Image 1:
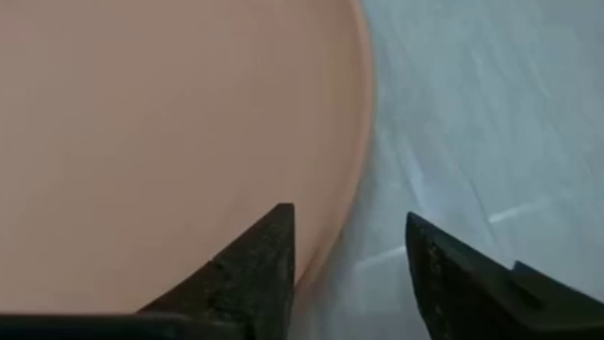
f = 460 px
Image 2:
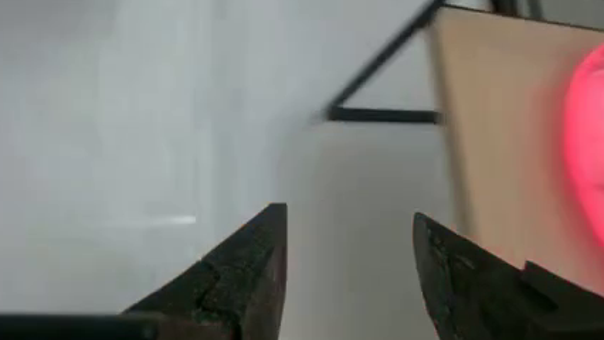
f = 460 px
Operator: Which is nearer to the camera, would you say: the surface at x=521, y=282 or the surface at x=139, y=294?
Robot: The surface at x=521, y=282
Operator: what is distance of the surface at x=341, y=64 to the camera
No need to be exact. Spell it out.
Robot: Thirty-nine centimetres
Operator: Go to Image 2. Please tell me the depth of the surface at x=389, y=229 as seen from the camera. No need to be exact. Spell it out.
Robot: Thirty-seven centimetres
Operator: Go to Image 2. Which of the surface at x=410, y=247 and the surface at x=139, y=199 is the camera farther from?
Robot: The surface at x=410, y=247
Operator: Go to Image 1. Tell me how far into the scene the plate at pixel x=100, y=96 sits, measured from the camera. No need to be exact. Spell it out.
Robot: Sixteen centimetres
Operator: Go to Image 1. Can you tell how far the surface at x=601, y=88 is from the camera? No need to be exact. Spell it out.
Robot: Fourteen centimetres
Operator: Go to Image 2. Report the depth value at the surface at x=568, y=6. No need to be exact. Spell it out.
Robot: Fifty-one centimetres
